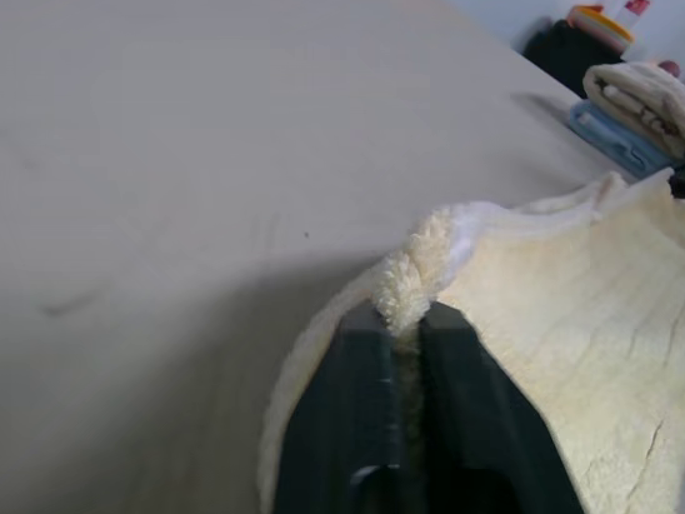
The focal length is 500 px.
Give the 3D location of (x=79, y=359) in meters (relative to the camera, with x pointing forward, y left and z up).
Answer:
(0.112, 0.060, -0.024)

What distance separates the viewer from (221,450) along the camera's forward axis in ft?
0.37

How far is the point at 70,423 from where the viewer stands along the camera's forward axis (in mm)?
101

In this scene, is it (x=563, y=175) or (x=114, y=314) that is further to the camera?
(x=563, y=175)

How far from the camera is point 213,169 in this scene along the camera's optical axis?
191mm

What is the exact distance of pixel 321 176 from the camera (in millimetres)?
222

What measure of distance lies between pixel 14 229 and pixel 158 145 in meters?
0.07

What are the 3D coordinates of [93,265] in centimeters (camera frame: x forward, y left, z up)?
(13.4, 6.7, -0.2)

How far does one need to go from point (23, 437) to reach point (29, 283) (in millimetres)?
41

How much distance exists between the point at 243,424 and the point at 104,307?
0.05 meters

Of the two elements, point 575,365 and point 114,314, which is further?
point 575,365

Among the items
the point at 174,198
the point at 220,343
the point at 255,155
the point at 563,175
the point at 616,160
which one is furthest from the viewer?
the point at 616,160

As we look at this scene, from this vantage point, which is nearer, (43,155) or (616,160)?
(43,155)

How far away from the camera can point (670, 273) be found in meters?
0.27

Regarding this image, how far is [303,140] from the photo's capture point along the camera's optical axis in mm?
241

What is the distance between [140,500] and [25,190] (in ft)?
0.32

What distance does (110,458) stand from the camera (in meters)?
0.10

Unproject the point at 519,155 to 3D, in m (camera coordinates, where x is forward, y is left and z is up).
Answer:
(0.385, -0.138, 0.079)

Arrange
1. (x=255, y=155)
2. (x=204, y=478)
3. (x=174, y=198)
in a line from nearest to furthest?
1. (x=204, y=478)
2. (x=174, y=198)
3. (x=255, y=155)

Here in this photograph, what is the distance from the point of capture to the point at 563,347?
16.8 cm

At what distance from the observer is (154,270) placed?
0.14 m

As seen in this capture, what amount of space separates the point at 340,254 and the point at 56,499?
118 millimetres

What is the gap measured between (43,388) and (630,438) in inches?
6.41
